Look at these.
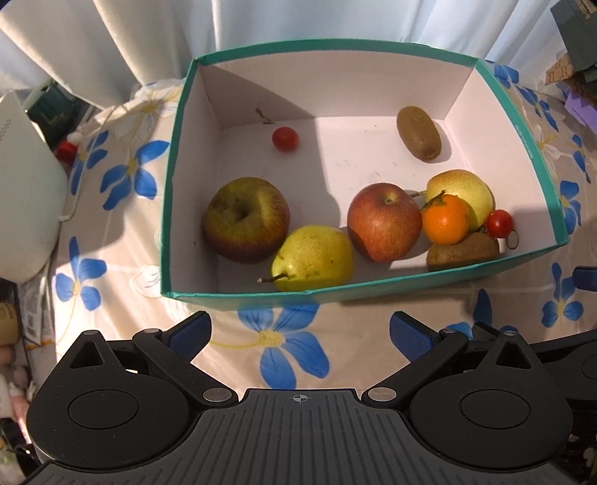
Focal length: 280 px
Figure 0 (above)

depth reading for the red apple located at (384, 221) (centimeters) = 19.7
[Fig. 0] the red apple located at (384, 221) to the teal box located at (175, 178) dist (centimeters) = 14.8
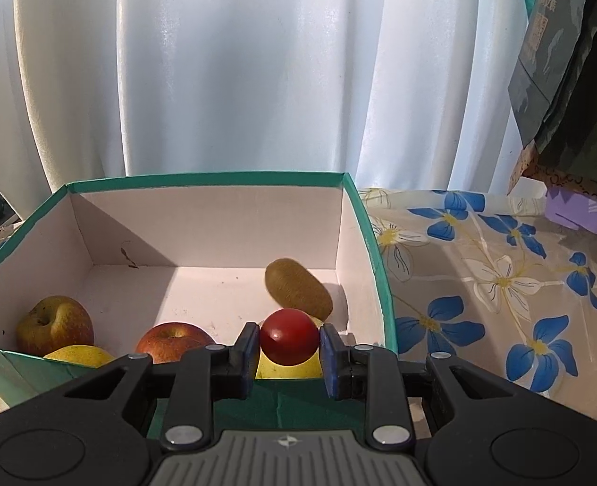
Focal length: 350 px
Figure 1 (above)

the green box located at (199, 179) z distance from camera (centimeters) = 30.5
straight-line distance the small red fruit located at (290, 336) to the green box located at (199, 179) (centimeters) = 21.5
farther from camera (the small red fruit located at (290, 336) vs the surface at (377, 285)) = surface at (377, 285)
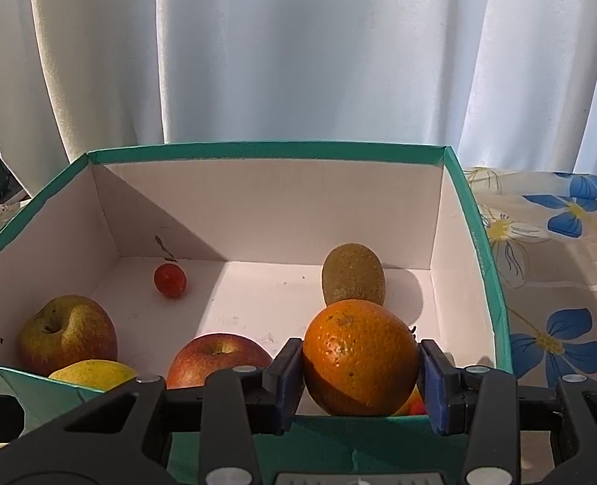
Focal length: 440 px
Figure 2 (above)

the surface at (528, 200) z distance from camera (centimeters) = 40.0
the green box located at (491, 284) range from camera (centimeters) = 17.6
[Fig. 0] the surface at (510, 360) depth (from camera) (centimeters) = 7.2
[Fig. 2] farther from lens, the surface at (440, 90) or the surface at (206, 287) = surface at (440, 90)
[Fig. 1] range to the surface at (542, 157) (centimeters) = 31.6
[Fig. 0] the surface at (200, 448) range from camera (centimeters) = 4.2
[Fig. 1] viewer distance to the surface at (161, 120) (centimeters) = 42.5
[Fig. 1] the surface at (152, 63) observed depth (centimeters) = 37.3
